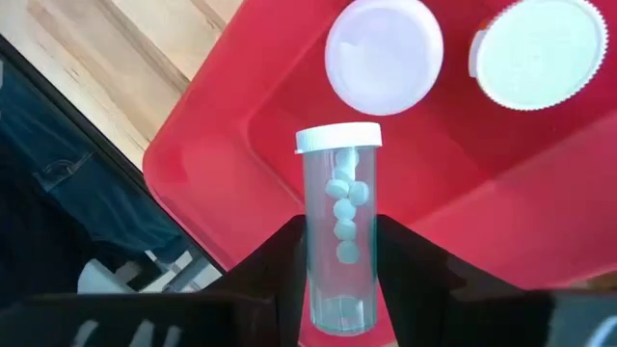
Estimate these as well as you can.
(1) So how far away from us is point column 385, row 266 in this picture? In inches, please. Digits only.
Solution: 3.5
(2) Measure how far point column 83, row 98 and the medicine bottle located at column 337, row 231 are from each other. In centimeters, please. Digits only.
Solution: 25.2
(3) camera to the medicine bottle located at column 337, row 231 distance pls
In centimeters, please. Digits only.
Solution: 9.2
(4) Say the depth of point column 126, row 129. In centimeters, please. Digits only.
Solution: 23.8
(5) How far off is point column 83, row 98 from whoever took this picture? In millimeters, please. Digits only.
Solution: 241
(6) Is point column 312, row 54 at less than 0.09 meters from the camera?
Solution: no
